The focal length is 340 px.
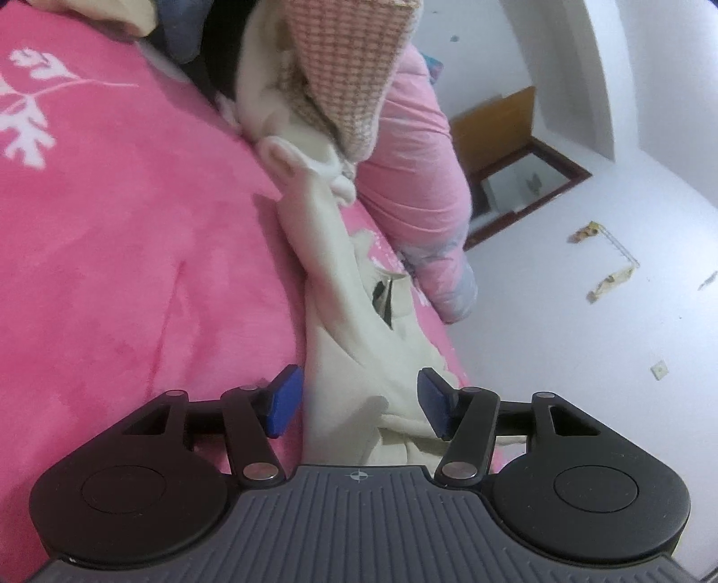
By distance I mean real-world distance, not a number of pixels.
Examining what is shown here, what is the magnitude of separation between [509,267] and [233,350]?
6.814 feet

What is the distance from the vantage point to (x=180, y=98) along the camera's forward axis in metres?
0.218

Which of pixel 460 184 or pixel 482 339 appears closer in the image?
pixel 460 184

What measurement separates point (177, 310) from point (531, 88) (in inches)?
103.58

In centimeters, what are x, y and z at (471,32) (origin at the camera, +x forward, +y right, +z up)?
(183.8, 83.0, 196.0)

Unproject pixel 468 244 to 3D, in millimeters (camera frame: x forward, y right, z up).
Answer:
(2257, 759, 352)

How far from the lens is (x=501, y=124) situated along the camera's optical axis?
84.87 inches

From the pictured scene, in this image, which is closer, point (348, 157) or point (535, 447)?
point (535, 447)

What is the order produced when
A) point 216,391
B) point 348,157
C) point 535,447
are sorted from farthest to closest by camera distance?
point 348,157, point 216,391, point 535,447

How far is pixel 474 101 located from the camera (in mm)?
2212

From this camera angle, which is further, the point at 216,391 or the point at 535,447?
the point at 216,391

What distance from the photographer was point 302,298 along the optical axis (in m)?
0.241

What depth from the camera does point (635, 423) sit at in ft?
3.520

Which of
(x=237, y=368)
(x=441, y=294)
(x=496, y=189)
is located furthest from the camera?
(x=496, y=189)

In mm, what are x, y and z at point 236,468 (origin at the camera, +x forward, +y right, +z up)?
(61, -26, -37)

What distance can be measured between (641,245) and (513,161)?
1.463 meters

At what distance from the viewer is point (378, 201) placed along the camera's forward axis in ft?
2.376

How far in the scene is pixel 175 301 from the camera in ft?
0.394

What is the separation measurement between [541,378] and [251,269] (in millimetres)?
1665

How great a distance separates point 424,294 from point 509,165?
7.324ft

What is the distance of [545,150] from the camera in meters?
2.318

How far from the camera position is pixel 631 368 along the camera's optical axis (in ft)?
3.983

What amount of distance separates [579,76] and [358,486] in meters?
2.750
